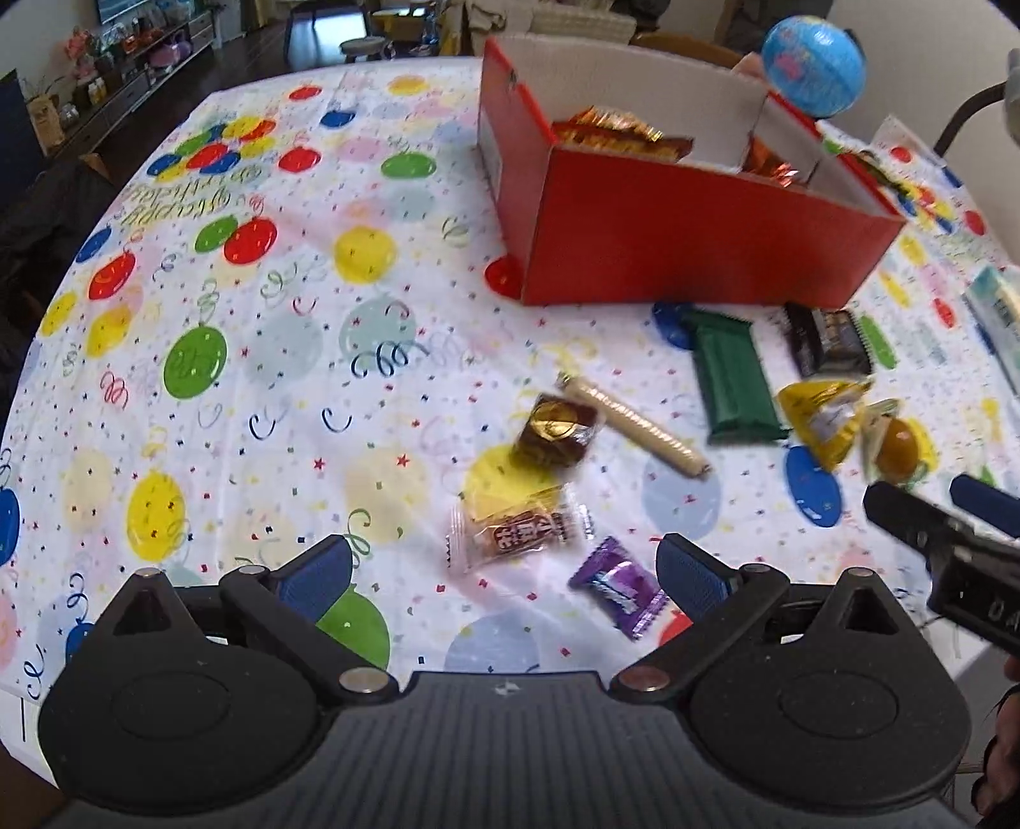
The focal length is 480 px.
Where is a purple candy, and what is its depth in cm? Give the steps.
Location: (618, 586)
Opposite edges: (603, 609), (641, 565)
Span in pixels = √((641 - 603)² + (609 - 565)²) = 58 px
True span ≈ 2.4 cm
Depth = focal length × true span / span in pixels = 480 × 2.4 / 58 = 19.9 cm
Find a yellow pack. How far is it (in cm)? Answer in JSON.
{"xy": [822, 418], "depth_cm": 22.6}
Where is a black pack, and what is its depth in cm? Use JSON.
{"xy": [825, 337], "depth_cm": 25.7}
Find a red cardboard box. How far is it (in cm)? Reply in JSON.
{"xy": [694, 230], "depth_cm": 22.4}
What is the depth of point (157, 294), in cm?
25.0
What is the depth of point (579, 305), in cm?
27.2
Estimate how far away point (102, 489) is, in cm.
18.4
